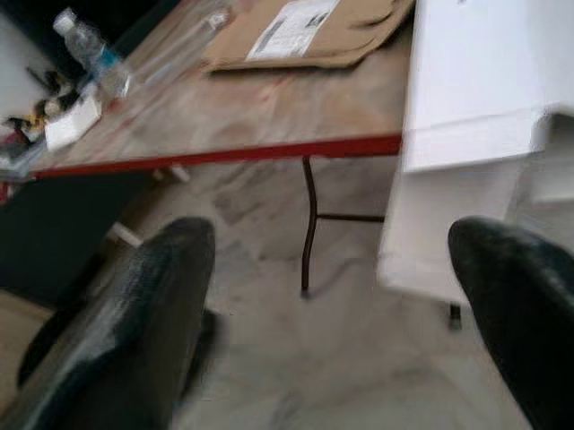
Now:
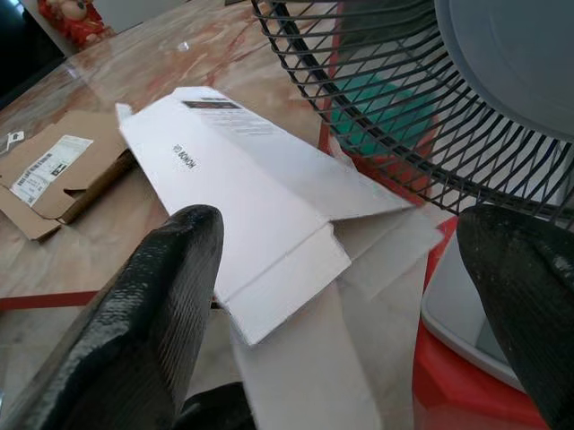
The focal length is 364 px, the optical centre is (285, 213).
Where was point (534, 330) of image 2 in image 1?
on the gripper
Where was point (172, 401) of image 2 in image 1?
on the gripper
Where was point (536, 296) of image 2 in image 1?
on the gripper
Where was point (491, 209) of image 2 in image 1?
on the gripper
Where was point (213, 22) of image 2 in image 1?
out of view
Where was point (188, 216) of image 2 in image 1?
on the gripper
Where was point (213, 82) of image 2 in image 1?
out of view
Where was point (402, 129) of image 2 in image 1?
out of view
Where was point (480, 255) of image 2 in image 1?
on the gripper
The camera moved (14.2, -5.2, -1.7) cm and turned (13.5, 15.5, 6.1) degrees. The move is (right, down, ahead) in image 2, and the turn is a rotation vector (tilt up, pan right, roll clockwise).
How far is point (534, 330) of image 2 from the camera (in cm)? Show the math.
In image 1: it moves with the camera, so can't triangulate
Depth ~ 6.9 cm
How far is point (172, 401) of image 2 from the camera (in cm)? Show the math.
In image 1: it moves with the camera, so can't triangulate
Depth ~ 6.7 cm
